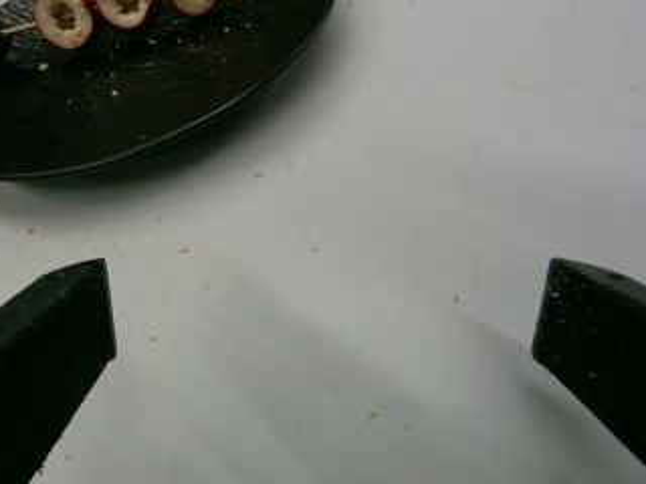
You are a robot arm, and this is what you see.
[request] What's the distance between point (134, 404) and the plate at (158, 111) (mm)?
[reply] About 113 mm, straight-line.
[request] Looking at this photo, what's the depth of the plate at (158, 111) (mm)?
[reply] Close to 172 mm.
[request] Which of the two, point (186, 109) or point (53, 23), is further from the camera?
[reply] Point (53, 23) is further away.
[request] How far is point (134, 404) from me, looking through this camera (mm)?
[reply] Its depth is about 116 mm.
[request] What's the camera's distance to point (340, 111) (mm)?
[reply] The camera is 176 mm from point (340, 111).
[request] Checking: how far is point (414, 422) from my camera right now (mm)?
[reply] Estimated at 106 mm.
